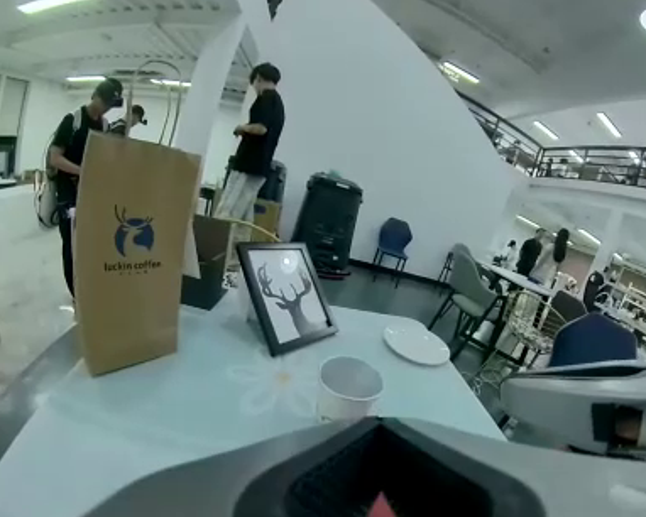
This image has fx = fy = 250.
Prompt: Camera-to-spot at pixel 401,245 range?
Response: 3.24 m.

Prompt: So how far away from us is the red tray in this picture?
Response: Not in view.

Prompt: Where along the depth axis is the spot at pixel 306,318, counting from the camera?
Response: 0.46 m.

Prompt: distance camera the cup
Response: 0.28 m.

